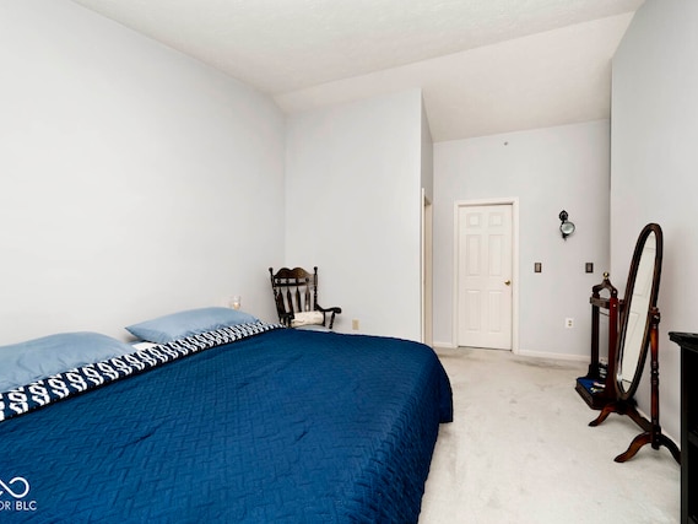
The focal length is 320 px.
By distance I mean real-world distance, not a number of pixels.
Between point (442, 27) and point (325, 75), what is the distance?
118 centimetres

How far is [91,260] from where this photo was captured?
211 cm

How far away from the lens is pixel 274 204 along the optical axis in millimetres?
3686

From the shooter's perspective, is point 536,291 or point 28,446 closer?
point 28,446

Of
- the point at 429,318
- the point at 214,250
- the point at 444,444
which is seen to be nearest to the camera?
the point at 444,444

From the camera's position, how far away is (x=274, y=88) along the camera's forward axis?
343cm

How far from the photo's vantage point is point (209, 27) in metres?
2.42

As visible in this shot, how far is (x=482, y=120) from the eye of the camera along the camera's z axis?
385cm

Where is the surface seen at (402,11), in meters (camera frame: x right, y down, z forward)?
(0.38, -1.77, 2.28)

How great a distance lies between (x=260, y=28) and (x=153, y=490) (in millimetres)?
2853

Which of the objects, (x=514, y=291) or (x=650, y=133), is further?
(x=514, y=291)

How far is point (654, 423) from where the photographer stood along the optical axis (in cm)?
182

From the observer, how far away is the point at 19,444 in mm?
996

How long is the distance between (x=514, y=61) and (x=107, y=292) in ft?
12.3

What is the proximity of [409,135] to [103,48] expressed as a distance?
2.53 m

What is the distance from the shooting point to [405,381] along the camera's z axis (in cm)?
156

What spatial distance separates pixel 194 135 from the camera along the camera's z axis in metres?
2.76

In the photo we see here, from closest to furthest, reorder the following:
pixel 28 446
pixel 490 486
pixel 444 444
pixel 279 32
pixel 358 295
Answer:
pixel 28 446
pixel 490 486
pixel 444 444
pixel 279 32
pixel 358 295

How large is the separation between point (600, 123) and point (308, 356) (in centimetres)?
429

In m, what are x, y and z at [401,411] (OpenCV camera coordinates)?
(0.21, 0.60, 1.29)

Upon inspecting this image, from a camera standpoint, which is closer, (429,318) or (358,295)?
(358,295)

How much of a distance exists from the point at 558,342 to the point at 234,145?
4307 mm

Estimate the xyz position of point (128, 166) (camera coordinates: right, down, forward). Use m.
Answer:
(-1.57, -0.68, 2.31)
